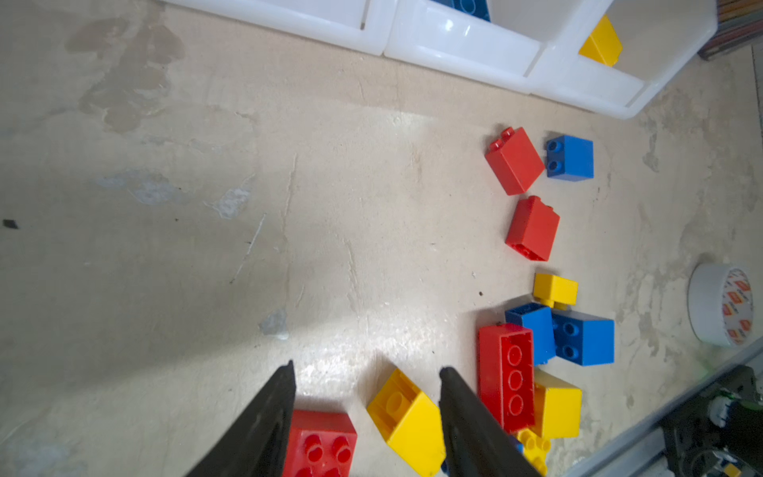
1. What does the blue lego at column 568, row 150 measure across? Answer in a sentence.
In reality, the blue lego at column 568, row 150 is 4.1 cm wide.
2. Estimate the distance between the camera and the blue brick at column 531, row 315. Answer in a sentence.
In this image, the depth of the blue brick at column 531, row 315 is roughly 20.7 cm.
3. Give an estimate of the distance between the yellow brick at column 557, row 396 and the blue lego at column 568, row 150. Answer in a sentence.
From the yellow brick at column 557, row 396 to the blue lego at column 568, row 150 it is 18.4 cm.
